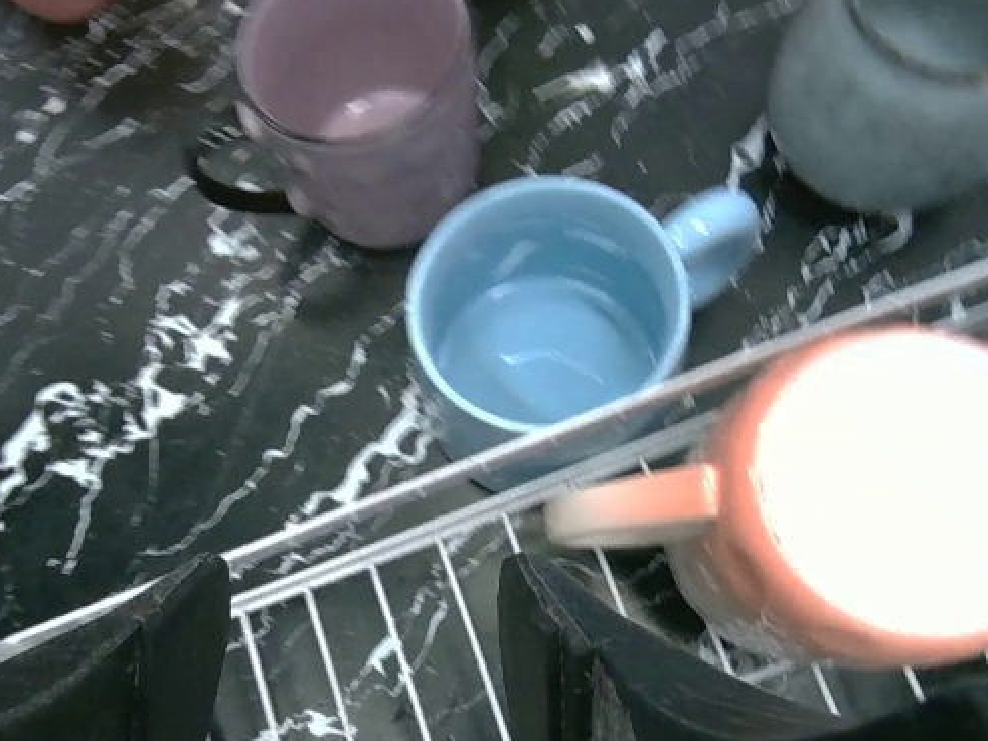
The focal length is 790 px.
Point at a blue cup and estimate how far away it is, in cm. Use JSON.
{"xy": [552, 299], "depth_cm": 33.5}
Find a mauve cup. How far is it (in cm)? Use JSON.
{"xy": [359, 77], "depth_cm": 34.5}
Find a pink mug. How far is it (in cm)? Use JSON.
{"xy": [856, 520], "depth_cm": 18.1}
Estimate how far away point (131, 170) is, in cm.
39.6
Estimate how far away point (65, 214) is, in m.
0.40
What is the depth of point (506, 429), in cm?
25.0
